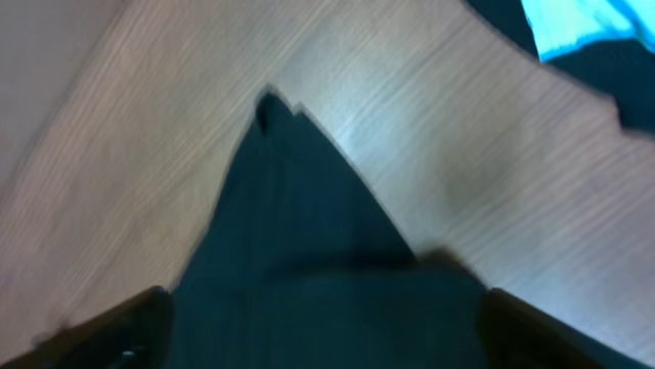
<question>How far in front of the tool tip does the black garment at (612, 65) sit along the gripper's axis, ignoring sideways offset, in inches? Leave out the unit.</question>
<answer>6.9</answer>
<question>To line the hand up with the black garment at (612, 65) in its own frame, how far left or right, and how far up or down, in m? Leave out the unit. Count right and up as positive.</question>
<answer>[0.203, 0.050]</answer>
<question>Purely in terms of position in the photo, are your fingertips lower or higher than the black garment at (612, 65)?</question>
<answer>lower</answer>
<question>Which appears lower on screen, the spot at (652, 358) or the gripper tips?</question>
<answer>the spot at (652, 358)</answer>
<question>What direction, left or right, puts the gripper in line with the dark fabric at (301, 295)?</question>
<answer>left</answer>
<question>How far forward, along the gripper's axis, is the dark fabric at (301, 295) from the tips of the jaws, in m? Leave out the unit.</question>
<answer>0.174</answer>
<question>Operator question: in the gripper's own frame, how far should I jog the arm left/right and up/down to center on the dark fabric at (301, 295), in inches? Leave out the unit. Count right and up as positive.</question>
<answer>[-0.9, -6.3]</answer>
